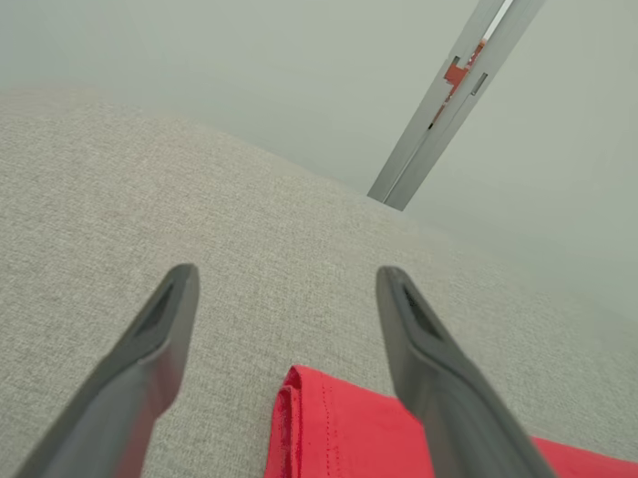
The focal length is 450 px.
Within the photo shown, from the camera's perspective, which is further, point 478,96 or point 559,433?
point 478,96

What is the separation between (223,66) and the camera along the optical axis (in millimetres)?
711

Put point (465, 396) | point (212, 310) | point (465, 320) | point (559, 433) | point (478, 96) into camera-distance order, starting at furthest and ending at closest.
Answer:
point (478, 96), point (465, 320), point (559, 433), point (212, 310), point (465, 396)

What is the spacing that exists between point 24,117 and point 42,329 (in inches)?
8.62

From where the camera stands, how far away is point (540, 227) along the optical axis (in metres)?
0.813

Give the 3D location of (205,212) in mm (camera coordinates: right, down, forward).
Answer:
(-79, -19, 305)

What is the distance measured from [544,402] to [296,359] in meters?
0.176

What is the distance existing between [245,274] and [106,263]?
8.1cm

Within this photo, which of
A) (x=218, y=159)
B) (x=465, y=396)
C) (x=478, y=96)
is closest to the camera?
(x=465, y=396)

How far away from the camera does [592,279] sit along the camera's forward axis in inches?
33.63

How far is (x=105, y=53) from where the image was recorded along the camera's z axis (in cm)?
71.2

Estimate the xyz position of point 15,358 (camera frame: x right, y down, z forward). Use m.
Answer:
(-0.126, 0.049, 0.170)

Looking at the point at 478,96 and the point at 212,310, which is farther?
the point at 478,96

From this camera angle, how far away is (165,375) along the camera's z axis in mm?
77

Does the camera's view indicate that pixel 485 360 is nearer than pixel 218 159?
Yes

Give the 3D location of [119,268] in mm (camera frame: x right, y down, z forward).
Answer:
(-108, 15, 231)

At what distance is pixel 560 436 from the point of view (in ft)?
0.911

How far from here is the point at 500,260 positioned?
18.69 inches

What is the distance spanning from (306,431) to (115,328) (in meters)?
0.101

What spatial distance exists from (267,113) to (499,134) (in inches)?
14.72

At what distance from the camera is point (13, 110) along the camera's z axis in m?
0.328

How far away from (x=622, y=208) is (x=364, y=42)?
0.514m

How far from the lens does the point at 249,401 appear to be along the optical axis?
0.202 metres
